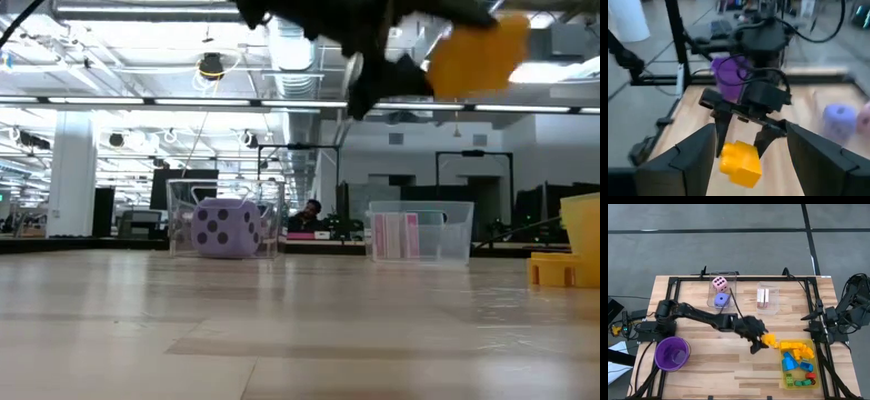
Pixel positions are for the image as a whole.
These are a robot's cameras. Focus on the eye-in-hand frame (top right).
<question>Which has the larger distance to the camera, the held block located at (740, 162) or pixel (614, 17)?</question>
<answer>Pixel (614, 17).</answer>
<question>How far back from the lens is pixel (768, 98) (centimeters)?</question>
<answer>28.0 cm.</answer>
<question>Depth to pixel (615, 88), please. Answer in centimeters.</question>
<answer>261.2 cm.</answer>
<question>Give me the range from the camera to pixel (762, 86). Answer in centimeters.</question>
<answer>28.2 cm.</answer>
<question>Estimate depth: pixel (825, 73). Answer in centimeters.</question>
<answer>88.7 cm.</answer>
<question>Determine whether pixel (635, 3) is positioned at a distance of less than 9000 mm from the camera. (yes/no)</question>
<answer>Yes.</answer>
